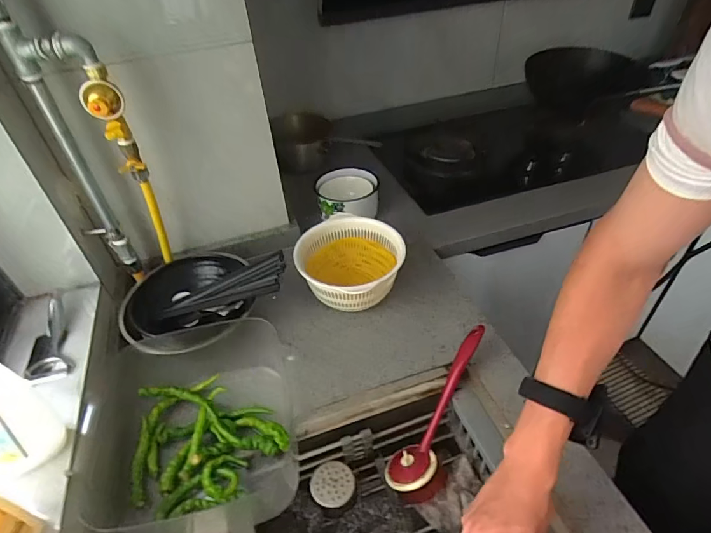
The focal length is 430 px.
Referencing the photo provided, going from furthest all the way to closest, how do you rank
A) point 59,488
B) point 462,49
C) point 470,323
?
point 462,49 > point 470,323 > point 59,488

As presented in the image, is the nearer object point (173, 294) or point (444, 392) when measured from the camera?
point (444, 392)

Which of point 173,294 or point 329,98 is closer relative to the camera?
point 173,294

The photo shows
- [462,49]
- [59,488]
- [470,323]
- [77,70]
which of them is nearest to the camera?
[59,488]

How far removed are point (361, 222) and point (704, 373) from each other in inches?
21.87

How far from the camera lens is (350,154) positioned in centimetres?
114.0

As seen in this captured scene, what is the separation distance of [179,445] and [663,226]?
63.6 centimetres

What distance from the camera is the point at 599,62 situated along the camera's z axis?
132.2cm

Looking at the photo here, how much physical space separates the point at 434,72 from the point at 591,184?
62.5 cm

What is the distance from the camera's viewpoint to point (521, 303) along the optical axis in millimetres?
994

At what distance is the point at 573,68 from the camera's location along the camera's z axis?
131.4cm

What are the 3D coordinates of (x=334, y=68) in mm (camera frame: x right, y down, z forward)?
(-66, -611, 1312)

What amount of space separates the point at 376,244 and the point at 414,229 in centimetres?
14.8

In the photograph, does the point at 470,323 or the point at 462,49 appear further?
the point at 462,49

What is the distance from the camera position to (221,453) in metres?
0.588

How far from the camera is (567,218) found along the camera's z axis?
0.997m

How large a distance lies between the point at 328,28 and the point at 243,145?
1.937ft

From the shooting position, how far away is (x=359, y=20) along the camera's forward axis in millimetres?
1153

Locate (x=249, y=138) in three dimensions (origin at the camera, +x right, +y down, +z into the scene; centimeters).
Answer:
(-18.9, -22.9, 75.7)

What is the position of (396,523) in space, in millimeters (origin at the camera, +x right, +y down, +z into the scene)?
(54, 341, 575)

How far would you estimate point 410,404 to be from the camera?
65.5 cm

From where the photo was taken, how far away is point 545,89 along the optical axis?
1.344 metres

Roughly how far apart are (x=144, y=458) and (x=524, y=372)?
56.4 cm
